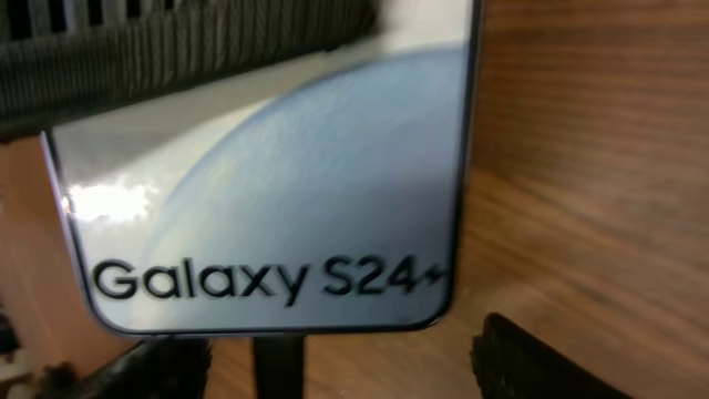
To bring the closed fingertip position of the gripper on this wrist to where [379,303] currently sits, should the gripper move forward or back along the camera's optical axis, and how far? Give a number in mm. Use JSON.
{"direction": "back", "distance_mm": 24}

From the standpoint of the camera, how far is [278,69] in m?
0.061

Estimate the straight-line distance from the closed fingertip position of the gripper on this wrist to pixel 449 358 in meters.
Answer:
0.124

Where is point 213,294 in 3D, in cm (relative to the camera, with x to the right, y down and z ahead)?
(-2.7, 1.9, 6.9)

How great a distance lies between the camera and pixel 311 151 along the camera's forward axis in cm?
6.4

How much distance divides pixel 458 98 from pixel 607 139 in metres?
0.153

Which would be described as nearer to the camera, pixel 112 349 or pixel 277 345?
pixel 277 345

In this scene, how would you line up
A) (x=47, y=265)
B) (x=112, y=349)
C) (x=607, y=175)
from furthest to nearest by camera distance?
(x=47, y=265), (x=112, y=349), (x=607, y=175)

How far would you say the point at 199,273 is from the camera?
0.068 m

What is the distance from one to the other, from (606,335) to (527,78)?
13.4 cm

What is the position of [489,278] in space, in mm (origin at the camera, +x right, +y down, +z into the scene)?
(73, 43, 190)

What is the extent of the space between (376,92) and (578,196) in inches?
6.16

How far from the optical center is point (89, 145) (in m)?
0.062

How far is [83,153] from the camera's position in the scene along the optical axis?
0.062 metres

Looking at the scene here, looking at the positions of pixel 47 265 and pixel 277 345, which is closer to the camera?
pixel 277 345

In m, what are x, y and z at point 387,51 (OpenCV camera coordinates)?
(0.006, -0.024, 0.060)

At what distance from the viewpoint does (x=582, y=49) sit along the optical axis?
184mm

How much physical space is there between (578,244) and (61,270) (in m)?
0.567

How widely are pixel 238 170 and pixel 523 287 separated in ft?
0.544

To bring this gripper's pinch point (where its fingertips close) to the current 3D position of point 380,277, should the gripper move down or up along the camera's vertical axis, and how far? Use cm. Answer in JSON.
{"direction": "up", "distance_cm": 1.9}

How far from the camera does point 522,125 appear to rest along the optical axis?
19.4 centimetres

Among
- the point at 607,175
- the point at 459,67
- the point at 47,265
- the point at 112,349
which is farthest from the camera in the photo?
the point at 47,265

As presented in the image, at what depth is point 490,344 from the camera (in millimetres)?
88

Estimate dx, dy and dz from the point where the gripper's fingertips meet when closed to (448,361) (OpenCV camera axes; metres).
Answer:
(0.052, 0.054, 0.099)

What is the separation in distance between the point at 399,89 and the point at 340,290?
0.039 meters

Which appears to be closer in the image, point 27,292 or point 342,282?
point 342,282

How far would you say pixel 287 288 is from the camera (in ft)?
0.228
